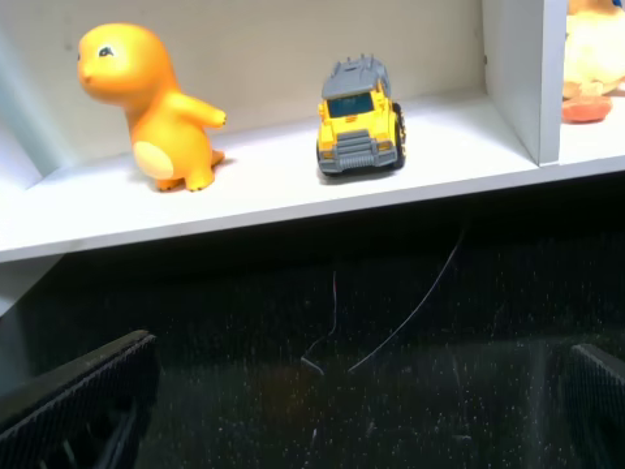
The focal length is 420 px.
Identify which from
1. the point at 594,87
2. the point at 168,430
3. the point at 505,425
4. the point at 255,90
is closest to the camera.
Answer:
the point at 505,425

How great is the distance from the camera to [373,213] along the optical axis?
446mm

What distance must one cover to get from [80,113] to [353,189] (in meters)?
0.386

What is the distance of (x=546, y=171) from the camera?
0.882 ft

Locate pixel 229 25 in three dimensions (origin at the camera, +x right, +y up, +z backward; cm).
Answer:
(-8.3, 21.2, -43.3)

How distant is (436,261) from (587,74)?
0.183 m

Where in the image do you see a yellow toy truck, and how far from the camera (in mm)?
(361, 117), 295 mm

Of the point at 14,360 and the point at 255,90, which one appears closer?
the point at 14,360

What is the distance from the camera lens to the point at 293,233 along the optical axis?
0.455 m

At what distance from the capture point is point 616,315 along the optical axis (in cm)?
26.2

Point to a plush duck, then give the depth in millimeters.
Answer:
(602, 52), 297 millimeters

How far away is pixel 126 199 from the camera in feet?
1.329

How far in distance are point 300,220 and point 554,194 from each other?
0.850ft

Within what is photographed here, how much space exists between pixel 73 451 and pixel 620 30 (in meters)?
0.393

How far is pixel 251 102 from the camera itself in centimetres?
47.8

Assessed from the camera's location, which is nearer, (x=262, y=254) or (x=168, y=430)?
(x=168, y=430)

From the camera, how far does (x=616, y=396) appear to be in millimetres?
75

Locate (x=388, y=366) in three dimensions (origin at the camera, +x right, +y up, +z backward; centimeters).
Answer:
(5.1, -8.9, -28.0)

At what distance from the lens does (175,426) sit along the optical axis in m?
0.285
